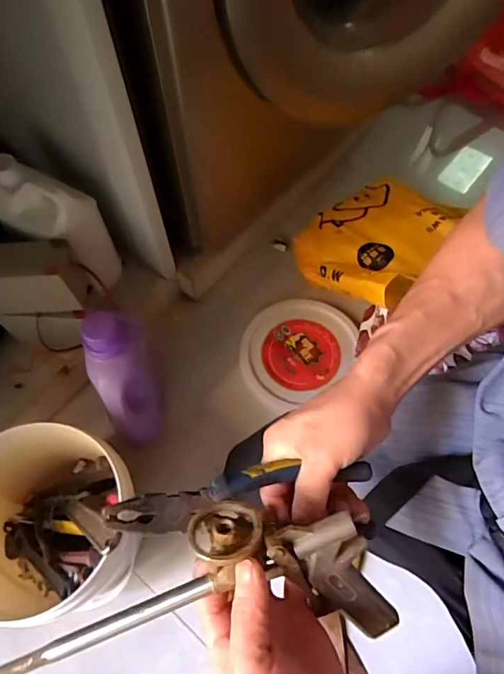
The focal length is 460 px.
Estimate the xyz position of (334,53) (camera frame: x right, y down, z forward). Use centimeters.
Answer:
(11.2, -38.2, 63.0)

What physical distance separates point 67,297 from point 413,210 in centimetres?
56.8

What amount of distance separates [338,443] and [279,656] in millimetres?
139

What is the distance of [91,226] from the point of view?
697mm

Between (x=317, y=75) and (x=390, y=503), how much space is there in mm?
561

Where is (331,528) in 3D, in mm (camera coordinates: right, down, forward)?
(54, 128, 306)

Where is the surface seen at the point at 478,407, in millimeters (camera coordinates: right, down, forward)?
(194, 60, 394)

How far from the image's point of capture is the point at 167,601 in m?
0.30

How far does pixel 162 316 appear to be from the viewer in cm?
89.2

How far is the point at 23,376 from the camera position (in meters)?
0.76

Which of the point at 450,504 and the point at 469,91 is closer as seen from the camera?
the point at 450,504

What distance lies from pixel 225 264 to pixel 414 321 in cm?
59.8

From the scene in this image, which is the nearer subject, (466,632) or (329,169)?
(466,632)

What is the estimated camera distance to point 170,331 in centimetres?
87.6

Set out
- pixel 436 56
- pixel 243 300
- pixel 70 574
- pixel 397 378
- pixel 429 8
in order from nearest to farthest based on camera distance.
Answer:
pixel 397 378, pixel 70 574, pixel 429 8, pixel 436 56, pixel 243 300

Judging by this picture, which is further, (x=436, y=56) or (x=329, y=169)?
(x=329, y=169)

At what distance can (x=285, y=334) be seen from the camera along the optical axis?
0.86 meters

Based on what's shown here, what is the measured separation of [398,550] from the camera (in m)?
0.47

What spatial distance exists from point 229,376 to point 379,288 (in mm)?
306

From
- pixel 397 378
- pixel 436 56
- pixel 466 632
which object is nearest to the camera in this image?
pixel 397 378

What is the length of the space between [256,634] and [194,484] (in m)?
0.48

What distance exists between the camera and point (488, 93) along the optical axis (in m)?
1.10

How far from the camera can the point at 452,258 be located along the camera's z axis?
1.299ft
